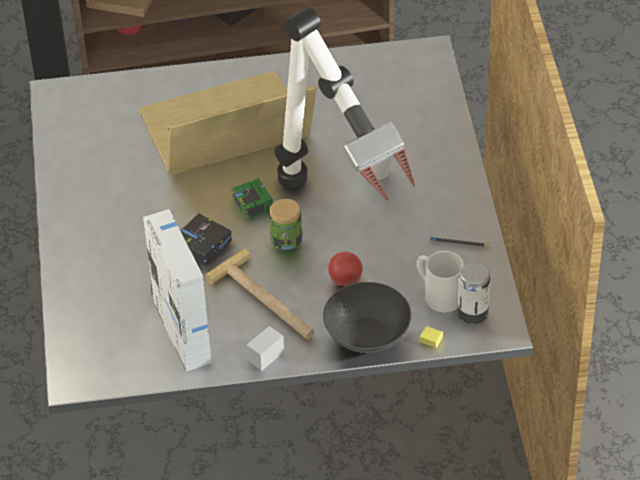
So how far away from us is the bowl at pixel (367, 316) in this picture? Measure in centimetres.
446 centimetres
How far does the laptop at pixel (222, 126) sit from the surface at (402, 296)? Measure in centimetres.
59 centimetres
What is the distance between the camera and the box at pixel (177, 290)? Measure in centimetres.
418 centimetres
